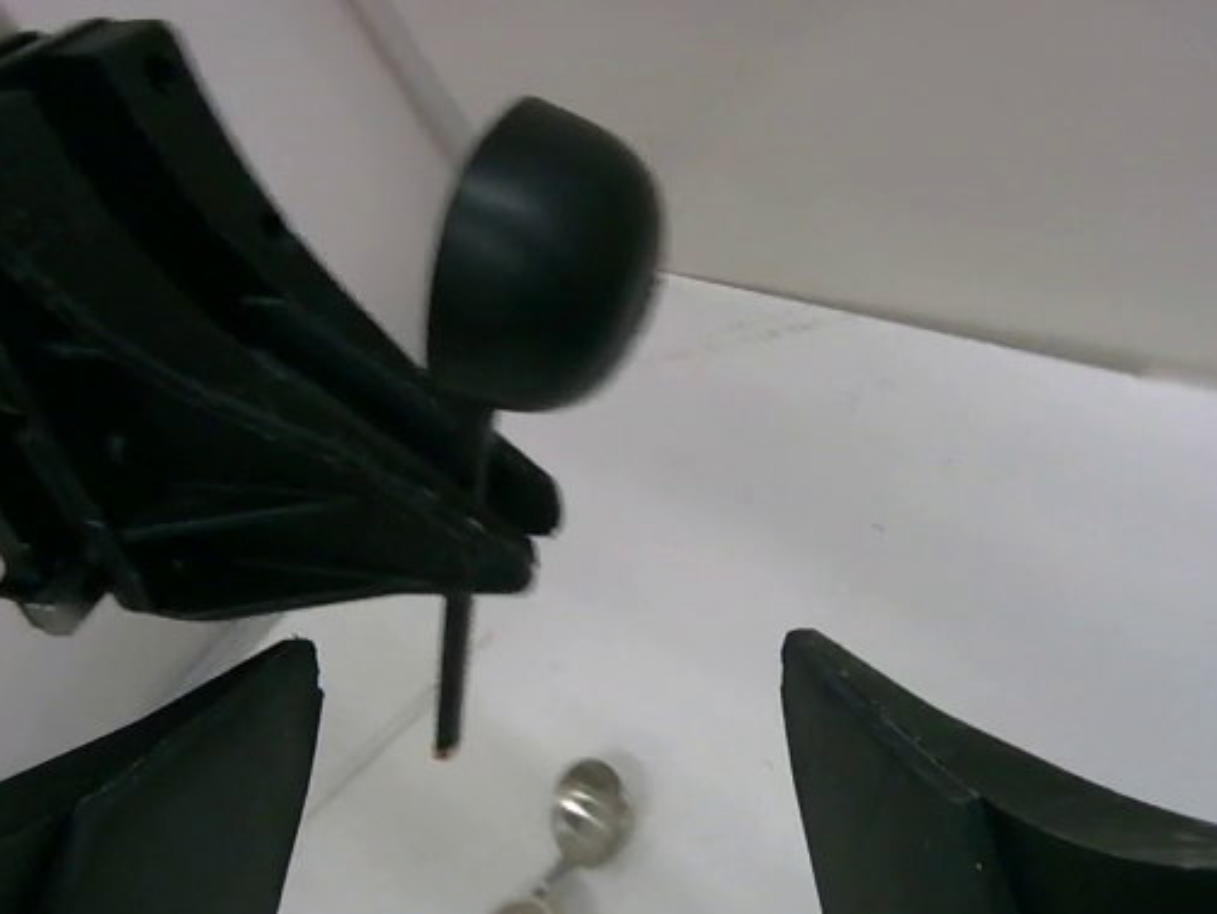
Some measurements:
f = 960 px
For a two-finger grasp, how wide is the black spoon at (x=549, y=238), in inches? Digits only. 1.3
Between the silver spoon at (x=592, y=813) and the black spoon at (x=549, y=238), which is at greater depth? silver spoon
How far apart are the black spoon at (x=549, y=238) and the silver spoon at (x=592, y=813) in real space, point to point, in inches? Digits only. 14.6
